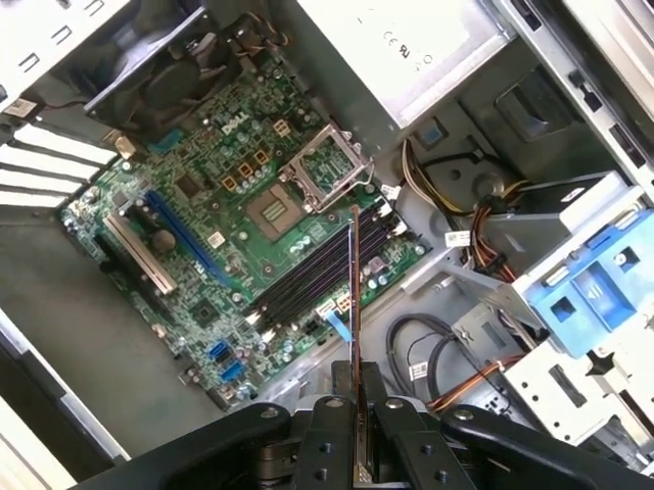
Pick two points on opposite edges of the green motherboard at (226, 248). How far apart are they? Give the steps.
True size ~ 24.5 cm
Edges: (142, 314), (355, 148)
Size in the image = sqrt((355 - 142)**2 + (314 - 148)**2) = 270 px
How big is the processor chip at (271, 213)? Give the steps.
True size ~ 4.0 cm
Edges: (257, 226), (291, 198)
Size in the image = sqrt((291 - 257)**2 + (226 - 198)**2) = 44 px
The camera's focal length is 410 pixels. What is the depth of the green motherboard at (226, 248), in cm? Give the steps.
Depth = focal length * true size / size in the image = 410 * 24.5 / 270 = 37.2 cm
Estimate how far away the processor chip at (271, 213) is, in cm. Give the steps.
Depth = focal length * true size / size in the image = 410 * 4.0 / 44 = 37.3 cm
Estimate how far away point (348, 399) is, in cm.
12.4
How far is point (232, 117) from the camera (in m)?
0.36
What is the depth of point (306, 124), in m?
0.36
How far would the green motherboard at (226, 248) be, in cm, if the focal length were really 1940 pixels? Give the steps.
Depth = focal length * true size / size in the image = 1940 * 24.5 / 270 = 176.0 cm
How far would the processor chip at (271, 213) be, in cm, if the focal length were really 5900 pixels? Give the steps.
Depth = focal length * true size / size in the image = 5900 * 4.0 / 44 = 536.4 cm
